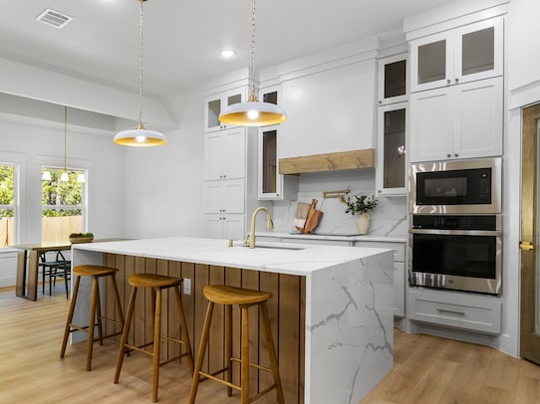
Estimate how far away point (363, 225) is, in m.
4.402
